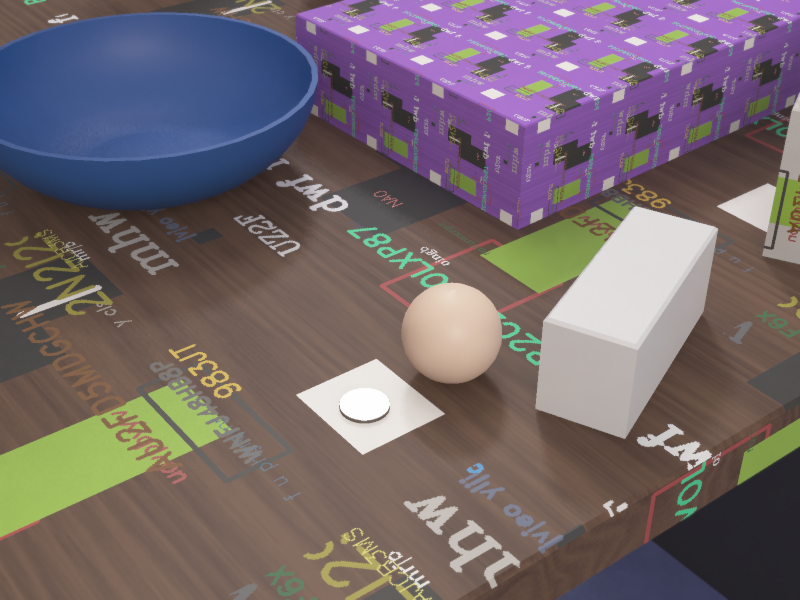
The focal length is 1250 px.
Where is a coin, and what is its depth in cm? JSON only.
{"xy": [364, 405], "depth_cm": 48.4}
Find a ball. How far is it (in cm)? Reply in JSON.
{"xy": [451, 333], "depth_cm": 47.3}
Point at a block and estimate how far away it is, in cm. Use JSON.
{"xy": [624, 321], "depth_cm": 45.9}
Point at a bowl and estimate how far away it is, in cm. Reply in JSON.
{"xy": [150, 107], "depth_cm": 68.5}
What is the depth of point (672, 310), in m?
0.481
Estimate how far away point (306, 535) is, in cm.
42.8
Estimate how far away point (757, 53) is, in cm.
66.7
